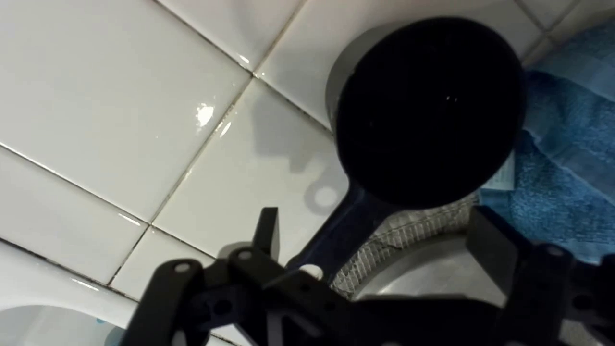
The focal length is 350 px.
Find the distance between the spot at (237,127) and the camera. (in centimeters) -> roughly 19.1 cm
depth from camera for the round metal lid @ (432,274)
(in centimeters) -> roughly 20.8 cm
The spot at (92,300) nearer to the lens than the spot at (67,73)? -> nope
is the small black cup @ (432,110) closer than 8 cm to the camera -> nope
